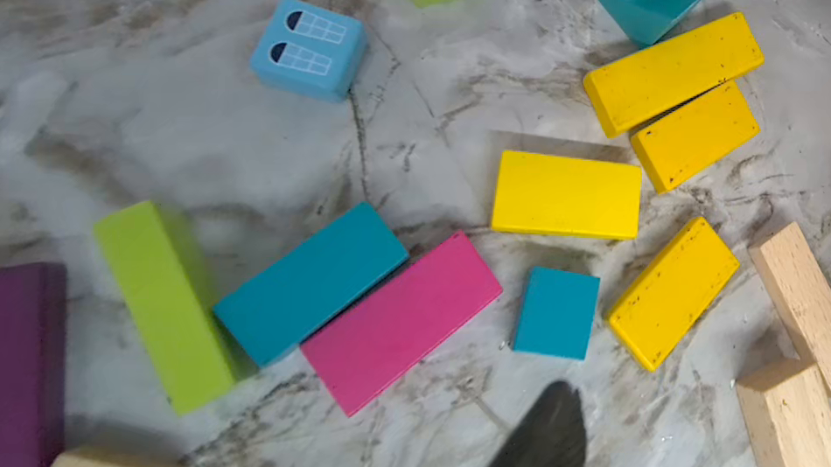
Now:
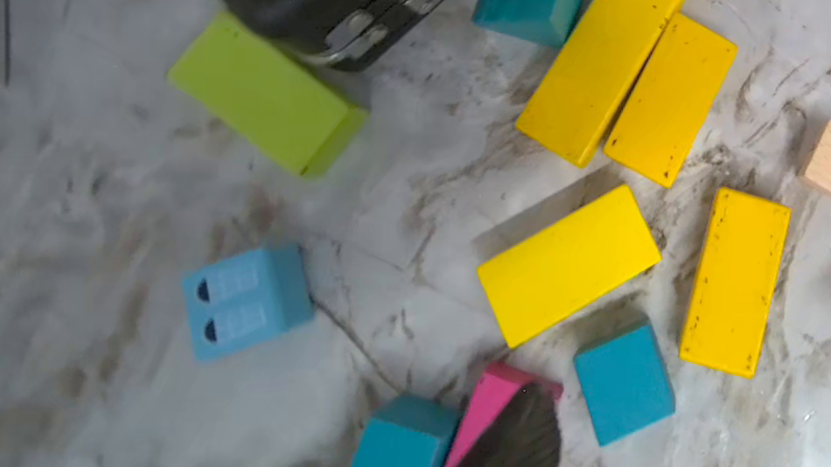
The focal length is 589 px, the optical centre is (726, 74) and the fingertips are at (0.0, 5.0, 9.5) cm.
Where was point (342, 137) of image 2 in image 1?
out of view
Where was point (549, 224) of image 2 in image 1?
[571, 156]
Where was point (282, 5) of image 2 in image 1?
out of view
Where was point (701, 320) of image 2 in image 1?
[640, 301]
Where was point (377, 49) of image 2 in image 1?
out of view
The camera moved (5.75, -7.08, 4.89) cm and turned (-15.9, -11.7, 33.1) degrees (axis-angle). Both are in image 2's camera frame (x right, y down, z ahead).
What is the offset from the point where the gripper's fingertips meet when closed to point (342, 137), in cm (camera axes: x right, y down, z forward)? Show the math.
Same point in image 1: out of view, so can't triangulate
Depth ≈ 22.2 cm
Right of the camera ≈ -14.5 cm
Down from the camera ≈ 2.2 cm
From the fingertips = (right, down, depth) - fingertips = (-14.5, 2.2, 22.2) - (0.0, 5.0, 9.5) = (-14.5, -2.8, 12.7) cm
Between the fingers? no
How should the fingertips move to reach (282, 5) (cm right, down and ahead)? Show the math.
Same point in image 1: out of view, so can't triangulate
Depth ≈ 17.6 cm
Right of the camera = (x - centre x) × depth / focal length = (282 - 726) × 17.6 / 589 = -13.3 cm
Down from the camera = (y - centre y) × depth / focal length = (5 - 74) × 17.6 / 589 = -2.1 cm
From the fingertips = (right, down, depth) - fingertips = (-13.3, -2.1, 17.6) - (0.0, 5.0, 9.5) = (-13.3, -7.1, 8.1) cm
Between the fingers? no
